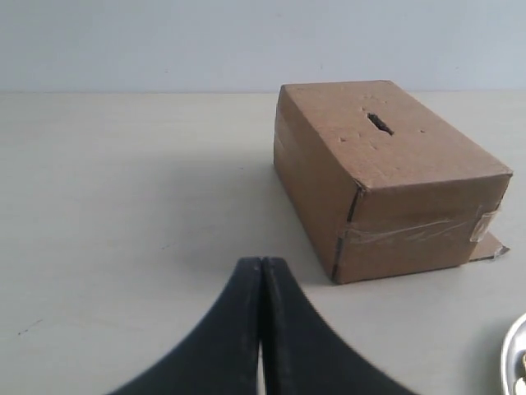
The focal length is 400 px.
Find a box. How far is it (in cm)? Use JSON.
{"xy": [385, 176], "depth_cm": 29.4}
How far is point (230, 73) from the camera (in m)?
0.662
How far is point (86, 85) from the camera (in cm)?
63.3
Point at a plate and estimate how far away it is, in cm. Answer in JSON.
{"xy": [514, 362], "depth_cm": 28.7}
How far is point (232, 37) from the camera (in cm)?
62.6
